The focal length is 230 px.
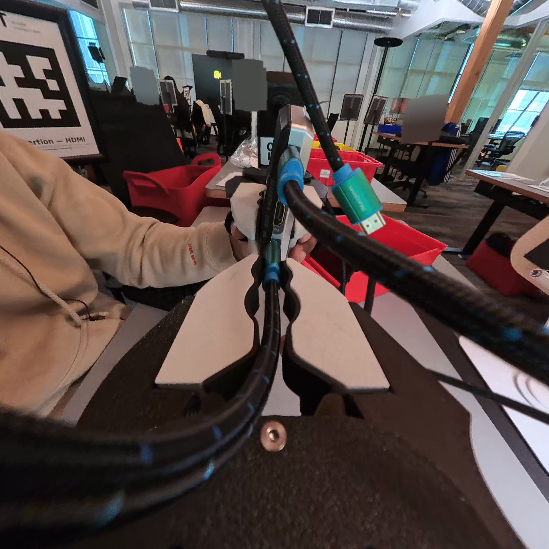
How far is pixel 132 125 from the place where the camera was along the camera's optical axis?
1.00 meters

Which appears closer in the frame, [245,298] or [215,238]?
[245,298]

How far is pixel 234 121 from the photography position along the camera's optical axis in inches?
110.14

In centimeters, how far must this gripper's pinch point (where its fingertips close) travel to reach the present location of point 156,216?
85.3

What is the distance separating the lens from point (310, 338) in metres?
0.08

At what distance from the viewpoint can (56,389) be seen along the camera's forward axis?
28.7cm

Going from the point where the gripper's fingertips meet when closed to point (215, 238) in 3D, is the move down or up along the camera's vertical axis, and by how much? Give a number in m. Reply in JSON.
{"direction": "up", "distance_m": 0.050}

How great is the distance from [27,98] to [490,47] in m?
5.08

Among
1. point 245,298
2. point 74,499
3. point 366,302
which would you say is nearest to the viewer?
point 74,499

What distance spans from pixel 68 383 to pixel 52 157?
1.061 ft

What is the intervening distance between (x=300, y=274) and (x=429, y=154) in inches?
146.75

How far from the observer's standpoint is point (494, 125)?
431.3 centimetres

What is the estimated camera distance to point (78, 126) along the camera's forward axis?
61.0 centimetres

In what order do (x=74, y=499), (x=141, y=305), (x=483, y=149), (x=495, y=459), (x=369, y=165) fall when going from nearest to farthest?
(x=74, y=499) < (x=495, y=459) < (x=141, y=305) < (x=369, y=165) < (x=483, y=149)

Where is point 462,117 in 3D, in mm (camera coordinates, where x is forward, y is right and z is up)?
(4857, 3971, 3307)

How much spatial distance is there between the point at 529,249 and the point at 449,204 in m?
4.07

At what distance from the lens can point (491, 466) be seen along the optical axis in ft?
0.89

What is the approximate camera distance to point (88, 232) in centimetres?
36.1

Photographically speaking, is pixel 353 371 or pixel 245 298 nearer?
pixel 353 371

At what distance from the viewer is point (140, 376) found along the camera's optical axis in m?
0.06

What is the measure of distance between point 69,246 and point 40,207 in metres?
0.06

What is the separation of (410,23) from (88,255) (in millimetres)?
7279

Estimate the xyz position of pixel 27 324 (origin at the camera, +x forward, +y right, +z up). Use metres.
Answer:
(0.300, -0.321, -0.065)

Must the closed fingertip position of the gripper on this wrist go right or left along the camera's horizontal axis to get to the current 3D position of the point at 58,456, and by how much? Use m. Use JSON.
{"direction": "left", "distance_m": 0.042}

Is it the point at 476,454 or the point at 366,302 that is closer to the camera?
the point at 366,302

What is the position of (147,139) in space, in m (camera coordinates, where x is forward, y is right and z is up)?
(1.056, -0.584, 0.618)

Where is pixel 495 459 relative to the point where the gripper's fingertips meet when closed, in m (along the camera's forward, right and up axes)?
(0.133, 0.267, -0.231)
